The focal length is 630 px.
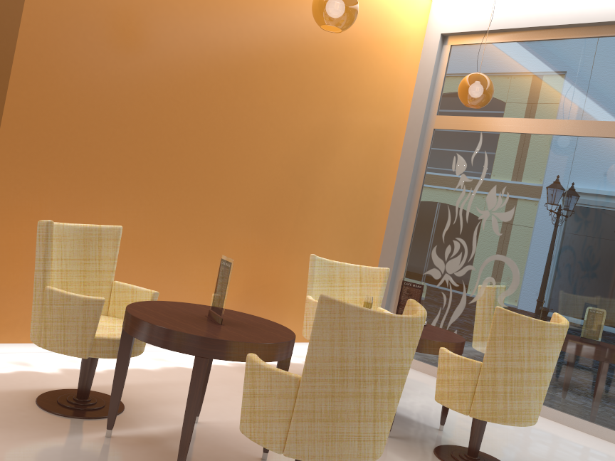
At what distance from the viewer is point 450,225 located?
637cm

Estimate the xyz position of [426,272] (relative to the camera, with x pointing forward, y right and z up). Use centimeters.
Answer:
(650, 123, -43)

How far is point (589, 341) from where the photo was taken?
5285 mm

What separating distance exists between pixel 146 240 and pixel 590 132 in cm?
389

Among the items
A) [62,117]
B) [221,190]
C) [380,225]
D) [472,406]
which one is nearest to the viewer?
[472,406]

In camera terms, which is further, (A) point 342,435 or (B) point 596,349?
(B) point 596,349

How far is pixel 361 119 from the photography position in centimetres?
629

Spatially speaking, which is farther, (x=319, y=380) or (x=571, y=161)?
(x=571, y=161)

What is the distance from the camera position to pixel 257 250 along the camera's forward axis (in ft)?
18.3

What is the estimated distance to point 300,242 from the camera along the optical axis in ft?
19.5

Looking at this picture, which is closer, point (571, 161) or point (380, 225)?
point (571, 161)

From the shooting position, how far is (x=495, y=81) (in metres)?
6.22

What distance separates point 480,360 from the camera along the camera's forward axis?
5947 millimetres

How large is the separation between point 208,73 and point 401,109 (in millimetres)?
2498

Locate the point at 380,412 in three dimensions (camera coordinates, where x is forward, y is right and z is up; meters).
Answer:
(2.55, 0.30, -0.74)

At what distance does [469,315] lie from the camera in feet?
20.0

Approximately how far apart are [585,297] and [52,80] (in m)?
4.49

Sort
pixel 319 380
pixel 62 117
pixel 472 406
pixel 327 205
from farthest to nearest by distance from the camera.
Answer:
pixel 327 205 → pixel 62 117 → pixel 472 406 → pixel 319 380

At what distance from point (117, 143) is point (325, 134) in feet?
6.93

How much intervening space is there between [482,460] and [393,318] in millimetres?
1944

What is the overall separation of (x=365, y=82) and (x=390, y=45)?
0.53m

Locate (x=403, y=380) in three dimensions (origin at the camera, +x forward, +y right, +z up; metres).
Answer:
(2.66, 0.41, -0.64)

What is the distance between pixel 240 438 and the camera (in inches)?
140
